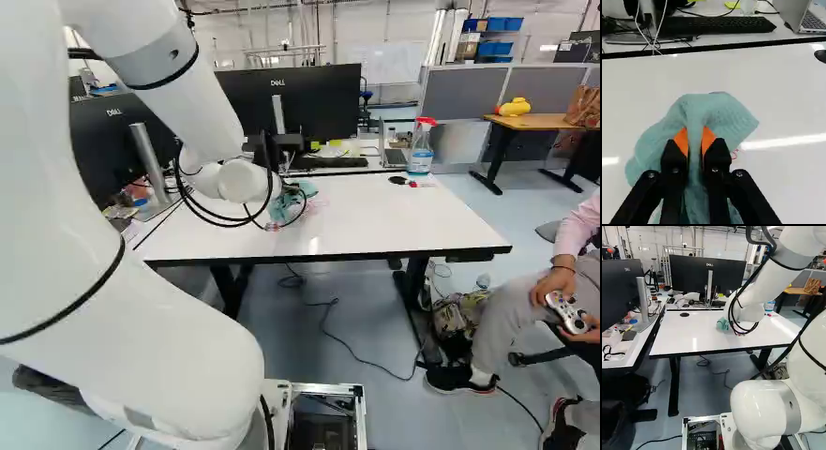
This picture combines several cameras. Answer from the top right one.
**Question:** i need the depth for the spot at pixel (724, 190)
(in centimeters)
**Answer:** 11.5

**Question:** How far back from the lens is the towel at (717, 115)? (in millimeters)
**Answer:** 197

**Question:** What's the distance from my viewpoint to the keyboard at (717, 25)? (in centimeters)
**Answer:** 57.0

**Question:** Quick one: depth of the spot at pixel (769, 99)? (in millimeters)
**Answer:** 412

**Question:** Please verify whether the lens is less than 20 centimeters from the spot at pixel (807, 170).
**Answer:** no

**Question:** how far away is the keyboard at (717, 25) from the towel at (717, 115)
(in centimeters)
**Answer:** 49.1

